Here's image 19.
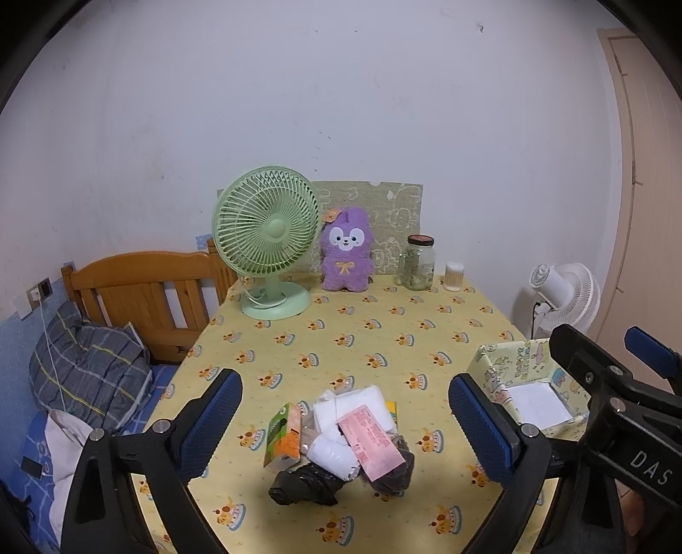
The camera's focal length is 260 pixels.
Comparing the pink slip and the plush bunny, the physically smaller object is the pink slip.
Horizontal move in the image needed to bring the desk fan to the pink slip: right.
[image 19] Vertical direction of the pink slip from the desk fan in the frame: down
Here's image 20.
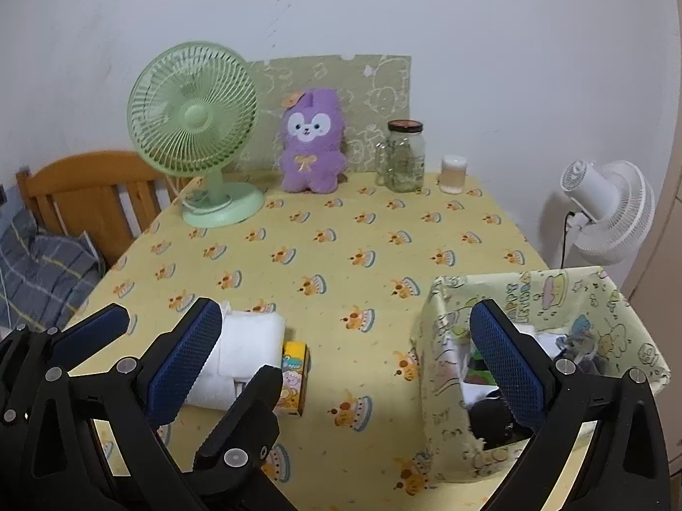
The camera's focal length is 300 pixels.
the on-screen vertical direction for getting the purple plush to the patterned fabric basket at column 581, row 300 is down
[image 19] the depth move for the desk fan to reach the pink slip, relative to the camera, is closer
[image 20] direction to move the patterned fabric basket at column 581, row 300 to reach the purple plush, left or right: left
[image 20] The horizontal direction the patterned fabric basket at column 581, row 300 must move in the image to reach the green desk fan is left.
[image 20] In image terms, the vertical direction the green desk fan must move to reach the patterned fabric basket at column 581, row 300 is down.
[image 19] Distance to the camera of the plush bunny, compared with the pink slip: farther.
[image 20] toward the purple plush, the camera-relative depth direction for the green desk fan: farther
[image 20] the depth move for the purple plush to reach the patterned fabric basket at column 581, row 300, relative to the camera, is closer
